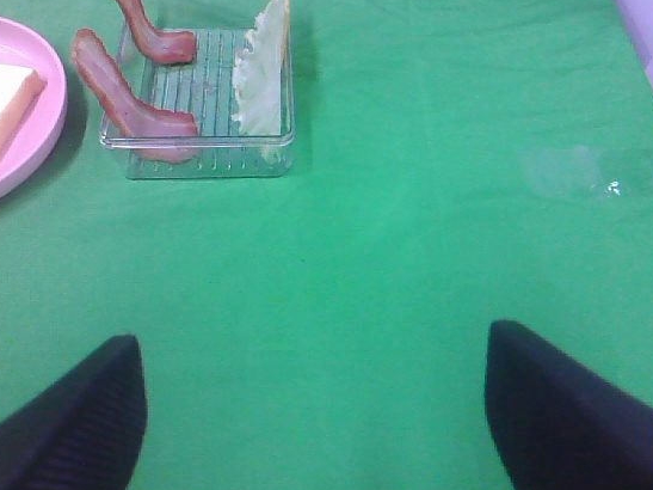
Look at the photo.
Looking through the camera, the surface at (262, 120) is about 0.41 meters away.
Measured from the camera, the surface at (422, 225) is 0.43 meters away.
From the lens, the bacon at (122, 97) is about 0.42 meters away.
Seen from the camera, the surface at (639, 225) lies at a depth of 0.44 meters.
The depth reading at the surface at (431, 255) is 0.42 meters.
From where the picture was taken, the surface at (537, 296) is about 0.40 meters away.
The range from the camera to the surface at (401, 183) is 0.45 meters.
